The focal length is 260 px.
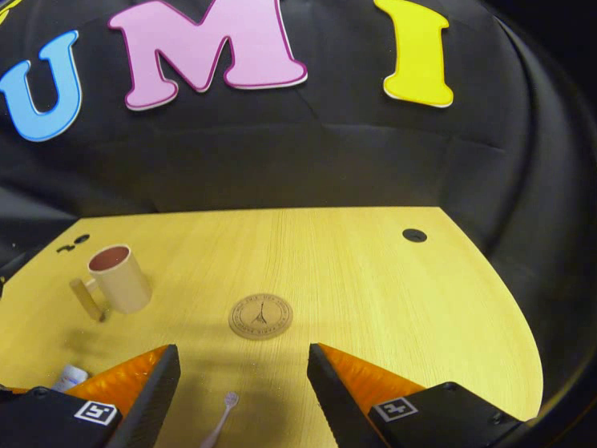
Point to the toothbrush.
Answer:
[203,445]

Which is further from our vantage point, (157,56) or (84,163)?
(84,163)

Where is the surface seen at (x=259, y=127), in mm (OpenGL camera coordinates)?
(-68, 218, -479)

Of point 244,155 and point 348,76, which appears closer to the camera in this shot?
point 348,76

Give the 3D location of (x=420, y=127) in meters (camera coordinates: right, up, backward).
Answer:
(0.275, 0.231, -0.475)

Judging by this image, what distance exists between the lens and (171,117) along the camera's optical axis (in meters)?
0.439

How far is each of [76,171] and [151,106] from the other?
0.324m

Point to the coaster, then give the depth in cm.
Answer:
(260, 316), 32.6 cm

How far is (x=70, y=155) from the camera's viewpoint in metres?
0.447

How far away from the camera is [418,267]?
0.419 m

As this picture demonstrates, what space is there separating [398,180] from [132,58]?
64.0 centimetres

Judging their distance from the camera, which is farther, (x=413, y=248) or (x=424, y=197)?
(x=424, y=197)

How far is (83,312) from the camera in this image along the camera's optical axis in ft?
0.961

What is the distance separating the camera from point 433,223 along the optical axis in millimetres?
551

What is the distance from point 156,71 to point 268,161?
320mm

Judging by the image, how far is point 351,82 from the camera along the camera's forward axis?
422 mm

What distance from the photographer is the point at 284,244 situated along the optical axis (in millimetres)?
490

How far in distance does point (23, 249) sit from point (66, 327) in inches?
25.15

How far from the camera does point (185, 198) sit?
59.4 centimetres
